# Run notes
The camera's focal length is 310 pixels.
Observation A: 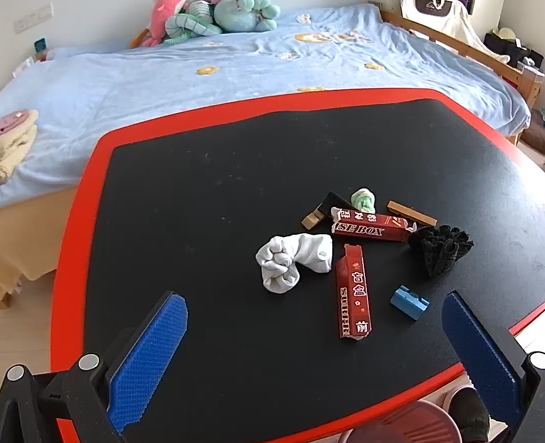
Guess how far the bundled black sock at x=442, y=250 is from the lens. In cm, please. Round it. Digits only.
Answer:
25
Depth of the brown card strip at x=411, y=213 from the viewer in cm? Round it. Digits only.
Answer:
33
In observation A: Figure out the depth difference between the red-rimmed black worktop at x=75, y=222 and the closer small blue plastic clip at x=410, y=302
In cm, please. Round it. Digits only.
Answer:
10
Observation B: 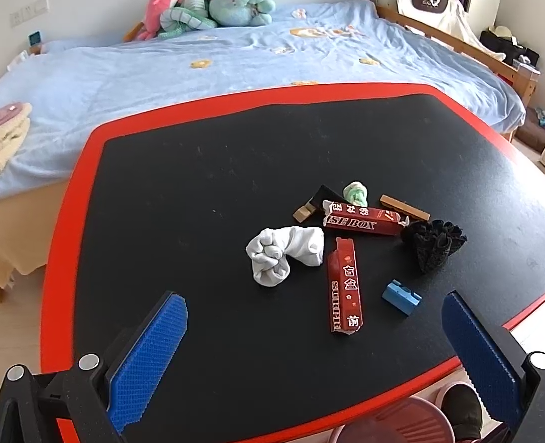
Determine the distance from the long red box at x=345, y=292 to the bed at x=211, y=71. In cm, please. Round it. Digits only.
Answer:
76
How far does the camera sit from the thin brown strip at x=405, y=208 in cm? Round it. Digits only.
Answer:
33
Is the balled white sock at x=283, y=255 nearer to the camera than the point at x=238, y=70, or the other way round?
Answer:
balled white sock at x=283, y=255
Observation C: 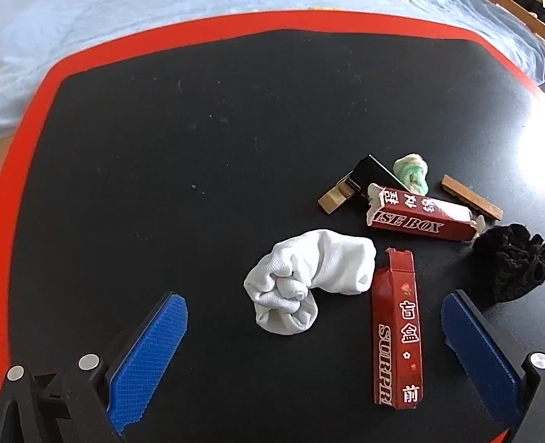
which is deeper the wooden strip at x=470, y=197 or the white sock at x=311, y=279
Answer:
wooden strip
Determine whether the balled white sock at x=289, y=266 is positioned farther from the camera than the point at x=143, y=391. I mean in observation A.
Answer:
Yes
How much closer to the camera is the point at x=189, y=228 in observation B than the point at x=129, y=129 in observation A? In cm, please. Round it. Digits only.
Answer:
18
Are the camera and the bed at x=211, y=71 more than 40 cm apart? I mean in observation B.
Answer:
Yes
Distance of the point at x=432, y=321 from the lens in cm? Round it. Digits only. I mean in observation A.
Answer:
24
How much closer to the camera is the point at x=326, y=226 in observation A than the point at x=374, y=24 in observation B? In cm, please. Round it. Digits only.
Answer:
90
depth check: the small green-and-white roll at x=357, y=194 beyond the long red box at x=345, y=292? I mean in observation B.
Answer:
Yes
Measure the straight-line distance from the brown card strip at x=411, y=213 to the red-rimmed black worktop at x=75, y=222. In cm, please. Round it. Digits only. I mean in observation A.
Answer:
42
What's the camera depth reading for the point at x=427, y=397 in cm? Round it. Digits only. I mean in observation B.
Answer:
57
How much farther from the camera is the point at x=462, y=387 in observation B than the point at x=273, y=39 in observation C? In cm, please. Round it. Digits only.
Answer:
22
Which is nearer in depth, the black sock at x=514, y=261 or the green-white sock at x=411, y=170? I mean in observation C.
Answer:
black sock
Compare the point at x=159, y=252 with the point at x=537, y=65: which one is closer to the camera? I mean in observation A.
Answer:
point at x=159, y=252
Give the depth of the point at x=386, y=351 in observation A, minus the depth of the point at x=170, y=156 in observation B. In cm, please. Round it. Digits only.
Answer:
-18
